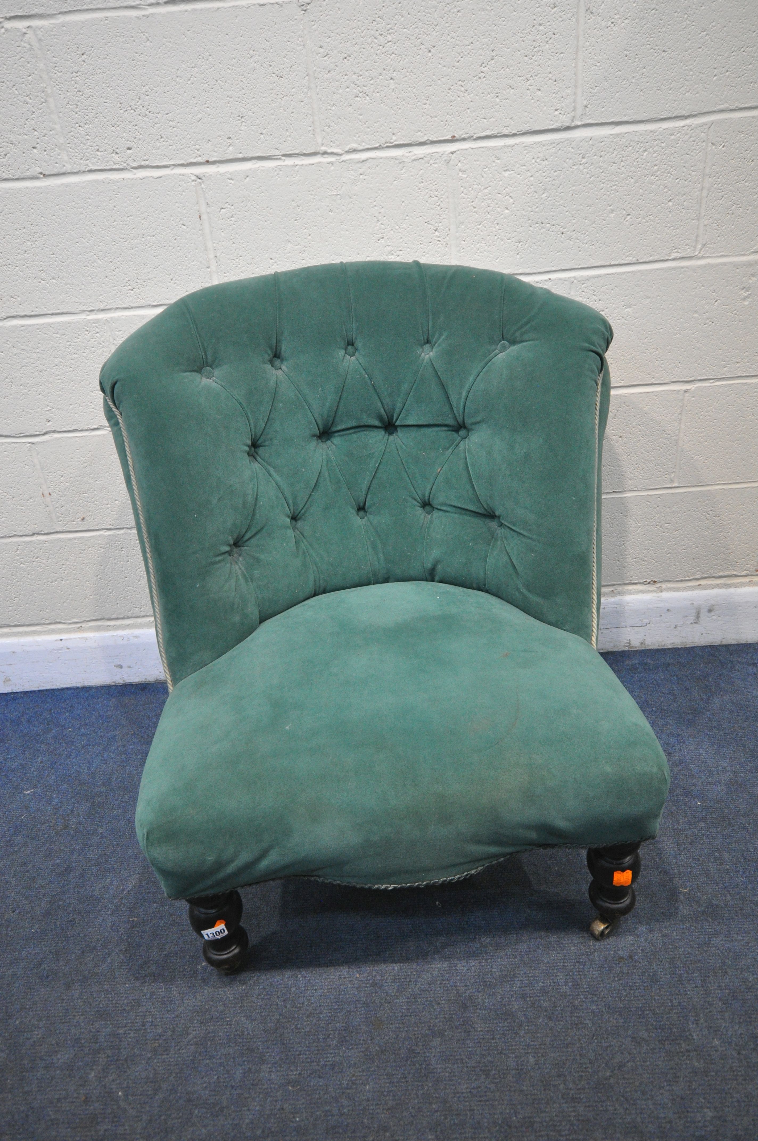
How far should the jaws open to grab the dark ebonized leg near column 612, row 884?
5.3 centimeters
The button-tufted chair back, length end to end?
66.4 centimeters
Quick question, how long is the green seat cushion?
56.8 centimeters
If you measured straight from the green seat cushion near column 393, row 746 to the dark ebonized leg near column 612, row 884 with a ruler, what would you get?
35.1 centimeters
